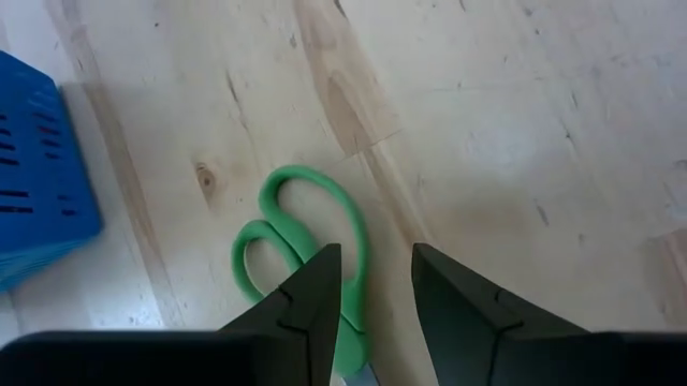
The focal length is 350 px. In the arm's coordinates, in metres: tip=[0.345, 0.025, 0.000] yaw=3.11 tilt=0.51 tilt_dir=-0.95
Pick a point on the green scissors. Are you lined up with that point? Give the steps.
Green scissors: pixel (280, 228)
Spot straight below the gripper: (389, 251)
Error right in the image ≈ -0.042 m
Error up in the image ≈ 0.008 m
Image right, in the arm's axes = (cos(yaw), sin(yaw)) = (cos(3.11), sin(3.11)) = (-1.000, 0.032)
Image up, in the arm's axes = (-sin(yaw), cos(yaw)) = (-0.032, -1.000)
Move = error right × image right + error up × image up = -0.042 × (-1.000, 0.032) + 0.008 × (-0.032, -1.000) = (0.042, -0.009) m
Target = tip + move = (0.345, 0.025) + (0.042, -0.009) = (0.387, 0.016) m
Length of the move = √(0.042² + (-0.009)²) = 0.043 m
Lined up (within 0.02 m)? 0.043 ≥ 0.02, so no
